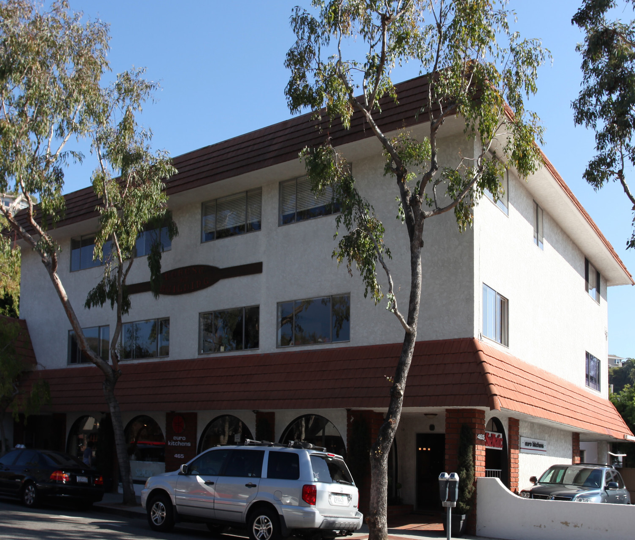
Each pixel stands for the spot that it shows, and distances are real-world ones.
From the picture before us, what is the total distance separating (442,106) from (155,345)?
1235 cm

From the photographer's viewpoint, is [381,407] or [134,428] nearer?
[381,407]

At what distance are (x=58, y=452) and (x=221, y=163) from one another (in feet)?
28.6

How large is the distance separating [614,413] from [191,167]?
18217 mm

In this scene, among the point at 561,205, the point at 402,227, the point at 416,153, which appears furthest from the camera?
the point at 561,205

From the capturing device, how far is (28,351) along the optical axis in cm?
2624

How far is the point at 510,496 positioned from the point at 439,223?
6.14 metres

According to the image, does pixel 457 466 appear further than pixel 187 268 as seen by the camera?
No

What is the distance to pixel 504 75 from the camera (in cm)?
1405

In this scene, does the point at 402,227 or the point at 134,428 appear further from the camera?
the point at 134,428

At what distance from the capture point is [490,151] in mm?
16061

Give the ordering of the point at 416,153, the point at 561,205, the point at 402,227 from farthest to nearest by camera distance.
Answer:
the point at 561,205 > the point at 402,227 > the point at 416,153

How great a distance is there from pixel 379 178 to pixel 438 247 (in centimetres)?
254

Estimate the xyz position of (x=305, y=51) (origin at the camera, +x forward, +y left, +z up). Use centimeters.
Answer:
(1455, 24, 424)

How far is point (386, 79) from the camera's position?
47.0 ft

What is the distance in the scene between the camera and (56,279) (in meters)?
19.3

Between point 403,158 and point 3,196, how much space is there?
39.3 feet

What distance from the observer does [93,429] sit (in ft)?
78.7

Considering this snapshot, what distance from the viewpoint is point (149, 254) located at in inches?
838

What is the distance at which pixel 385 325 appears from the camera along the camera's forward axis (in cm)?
1748

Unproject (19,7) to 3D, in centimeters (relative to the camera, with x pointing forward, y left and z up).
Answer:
(1989, 790, 695)

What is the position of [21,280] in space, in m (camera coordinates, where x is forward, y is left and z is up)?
(27.95, 11.13, -0.42)

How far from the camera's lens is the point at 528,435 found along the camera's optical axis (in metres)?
19.5
